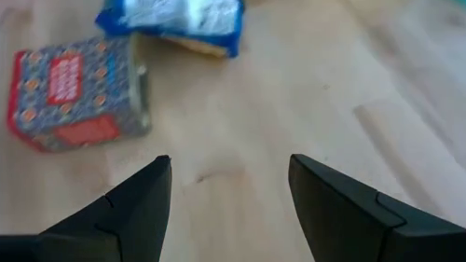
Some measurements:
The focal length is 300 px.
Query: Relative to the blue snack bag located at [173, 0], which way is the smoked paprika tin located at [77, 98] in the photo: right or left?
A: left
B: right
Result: A
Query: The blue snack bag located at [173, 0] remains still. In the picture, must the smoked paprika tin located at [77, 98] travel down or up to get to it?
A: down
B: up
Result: B
